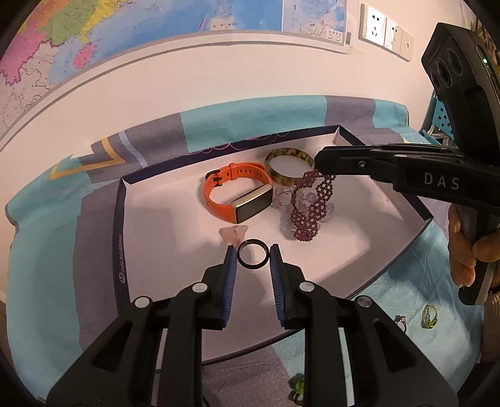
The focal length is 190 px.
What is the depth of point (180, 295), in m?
0.073
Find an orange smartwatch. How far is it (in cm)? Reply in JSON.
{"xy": [245, 207], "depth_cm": 16.2}
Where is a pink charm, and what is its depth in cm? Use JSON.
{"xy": [233, 235], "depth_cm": 16.2}
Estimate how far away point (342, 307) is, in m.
0.070
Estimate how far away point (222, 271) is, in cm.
9.4
